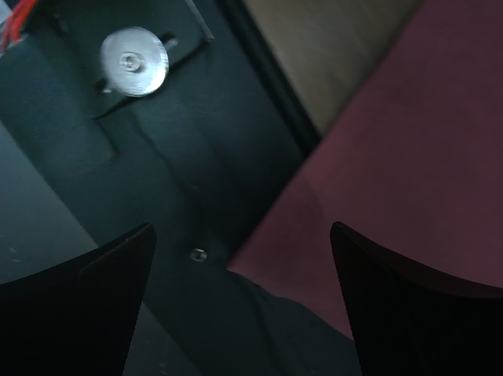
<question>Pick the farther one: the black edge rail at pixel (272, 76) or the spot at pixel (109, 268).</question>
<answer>The black edge rail at pixel (272, 76) lies farther out.</answer>
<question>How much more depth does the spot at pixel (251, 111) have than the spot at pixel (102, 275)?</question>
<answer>Something like 5 centimetres.</answer>
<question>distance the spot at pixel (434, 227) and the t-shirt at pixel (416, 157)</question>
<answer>Roughly 4 centimetres.</answer>
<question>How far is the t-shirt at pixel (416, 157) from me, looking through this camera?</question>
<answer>Its depth is about 15 centimetres.</answer>
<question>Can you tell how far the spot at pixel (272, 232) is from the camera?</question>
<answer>I'd estimate 17 centimetres.</answer>
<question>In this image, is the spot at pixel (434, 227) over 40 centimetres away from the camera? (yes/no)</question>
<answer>No</answer>
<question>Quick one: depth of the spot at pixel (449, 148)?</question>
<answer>The spot at pixel (449, 148) sits about 15 centimetres away.</answer>
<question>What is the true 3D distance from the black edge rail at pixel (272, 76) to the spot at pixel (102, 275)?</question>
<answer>They're about 11 centimetres apart.</answer>
